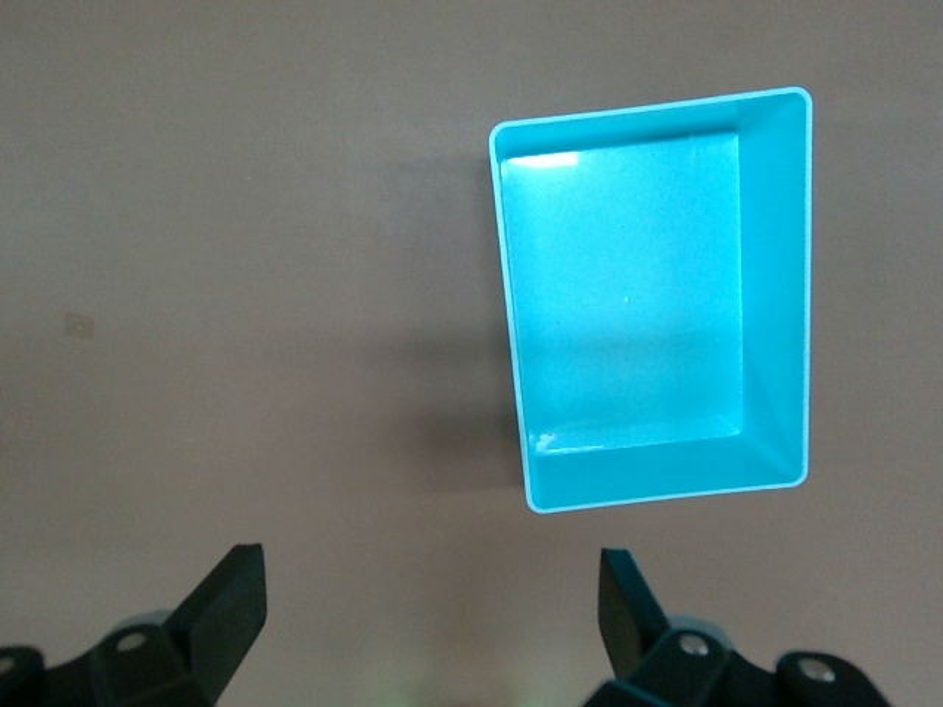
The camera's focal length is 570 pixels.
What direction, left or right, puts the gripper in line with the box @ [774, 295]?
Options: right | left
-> right
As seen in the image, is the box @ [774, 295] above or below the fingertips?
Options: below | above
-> above
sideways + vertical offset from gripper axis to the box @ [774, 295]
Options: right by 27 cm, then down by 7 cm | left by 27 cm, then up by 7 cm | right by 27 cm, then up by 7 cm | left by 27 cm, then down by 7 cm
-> right by 27 cm, then up by 7 cm
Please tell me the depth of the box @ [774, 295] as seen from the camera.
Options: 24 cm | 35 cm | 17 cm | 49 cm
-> 49 cm
